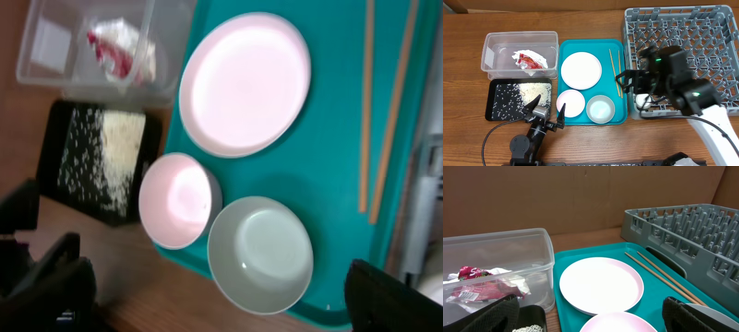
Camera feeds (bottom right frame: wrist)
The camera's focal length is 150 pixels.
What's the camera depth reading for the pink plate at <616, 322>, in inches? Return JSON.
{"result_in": 9.2}

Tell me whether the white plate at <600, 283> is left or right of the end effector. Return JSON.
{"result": "right"}

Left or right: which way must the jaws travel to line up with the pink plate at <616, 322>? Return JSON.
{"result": "right"}

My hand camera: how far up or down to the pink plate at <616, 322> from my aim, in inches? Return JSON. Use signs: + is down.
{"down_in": 5.3}

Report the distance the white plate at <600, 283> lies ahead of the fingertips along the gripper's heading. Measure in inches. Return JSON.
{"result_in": 8.5}

